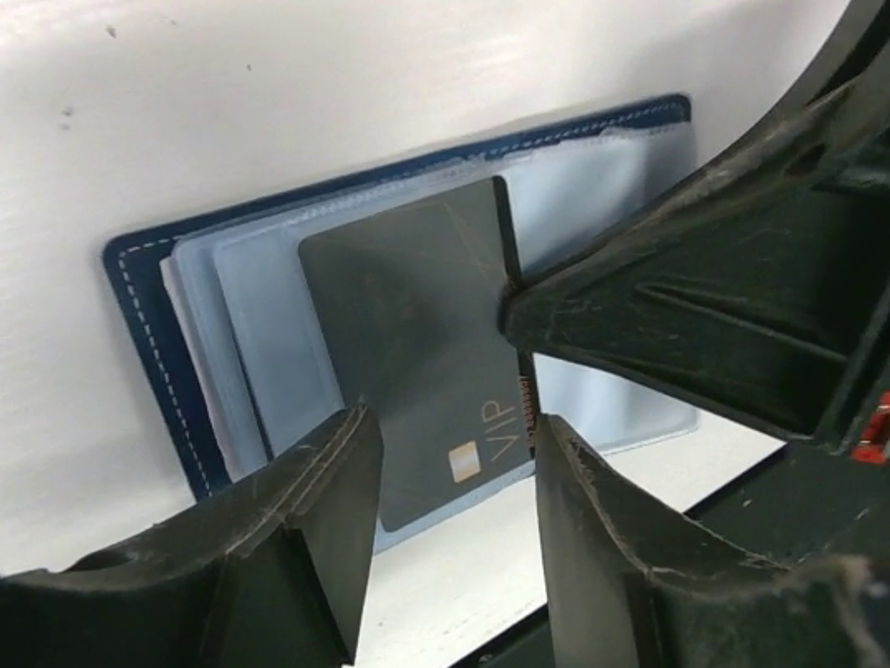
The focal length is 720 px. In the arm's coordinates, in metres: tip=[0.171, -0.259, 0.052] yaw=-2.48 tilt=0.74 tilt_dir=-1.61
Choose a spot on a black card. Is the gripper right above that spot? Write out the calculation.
Black card: at (406, 269)
Spot straight below the gripper: (380, 365)
Gap right in the picture: about 0.008 m
Gap up in the picture: about 0.023 m
Picture right, in the arm's axes = (cos(yaw), sin(yaw)) = (cos(-2.48), sin(-2.48)) = (-0.789, -0.614)
Picture up, in the arm's axes = (-sin(yaw), cos(yaw)) = (0.614, -0.789)
Move = gap right * picture right + gap up * picture up = 0.008 * (-0.789, -0.614) + 0.023 * (0.614, -0.789) = (0.008, -0.023) m
New position = tip + move = (0.171, -0.259) + (0.008, -0.023) = (0.179, -0.282) m
Distance to move = sqrt(0.008^2 + (-0.023)^2) = 0.024 m
Lined up (within 0.02 m)? 0.024 >= 0.02, so no
